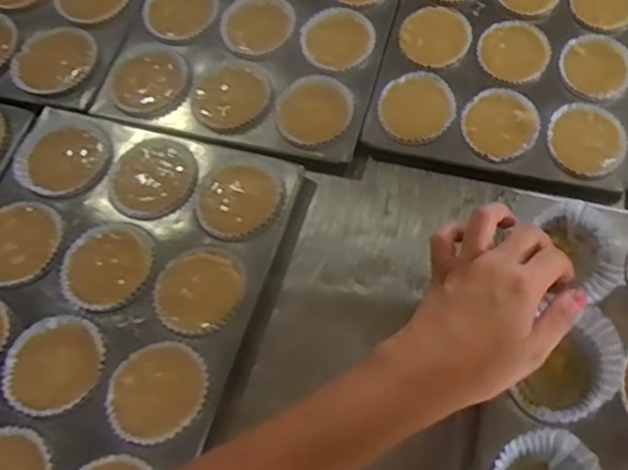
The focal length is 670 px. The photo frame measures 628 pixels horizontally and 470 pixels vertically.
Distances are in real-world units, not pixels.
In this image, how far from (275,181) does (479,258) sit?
0.222 meters

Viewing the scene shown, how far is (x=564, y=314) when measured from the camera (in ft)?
1.382

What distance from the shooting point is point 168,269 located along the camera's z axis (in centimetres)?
58.2

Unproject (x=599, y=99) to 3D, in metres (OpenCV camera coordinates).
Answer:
(0.257, -0.119, 0.561)

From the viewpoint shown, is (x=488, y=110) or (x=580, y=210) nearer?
(x=580, y=210)

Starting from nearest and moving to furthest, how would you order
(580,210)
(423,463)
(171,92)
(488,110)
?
(580,210) → (423,463) → (488,110) → (171,92)

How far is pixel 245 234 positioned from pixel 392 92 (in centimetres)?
17.5

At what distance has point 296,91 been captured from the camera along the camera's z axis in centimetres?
60.6

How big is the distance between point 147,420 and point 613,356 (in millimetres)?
330

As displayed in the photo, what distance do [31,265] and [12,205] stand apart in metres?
0.056

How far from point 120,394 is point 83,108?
257 mm

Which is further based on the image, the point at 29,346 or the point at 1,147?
the point at 1,147

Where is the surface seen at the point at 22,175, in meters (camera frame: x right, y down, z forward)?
(-0.237, -0.056, 0.634)

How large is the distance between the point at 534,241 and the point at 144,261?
12.55 inches

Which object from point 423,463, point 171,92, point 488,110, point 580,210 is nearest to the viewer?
point 580,210

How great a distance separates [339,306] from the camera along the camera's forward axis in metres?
0.565

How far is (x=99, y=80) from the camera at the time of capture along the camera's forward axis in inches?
26.01

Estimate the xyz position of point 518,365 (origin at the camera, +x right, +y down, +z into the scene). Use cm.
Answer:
(12.2, 7.8, 40.2)

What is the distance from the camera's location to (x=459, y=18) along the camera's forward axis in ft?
1.985

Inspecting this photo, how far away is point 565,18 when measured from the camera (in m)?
0.591

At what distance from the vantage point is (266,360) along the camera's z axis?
0.563m

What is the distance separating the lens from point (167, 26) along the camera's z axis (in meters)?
0.658

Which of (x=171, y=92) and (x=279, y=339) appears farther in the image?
(x=171, y=92)
